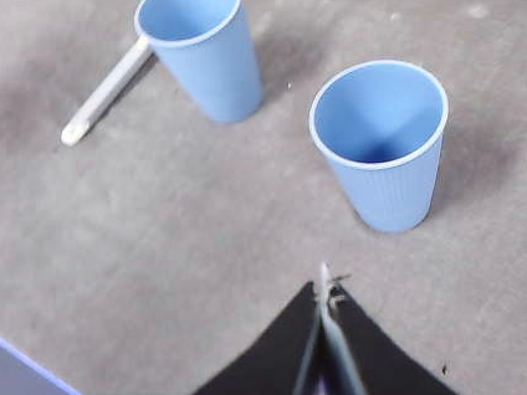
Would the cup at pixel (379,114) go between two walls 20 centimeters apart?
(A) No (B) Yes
(B)
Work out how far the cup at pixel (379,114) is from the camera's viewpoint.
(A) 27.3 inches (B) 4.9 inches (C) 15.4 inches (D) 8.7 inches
(C)
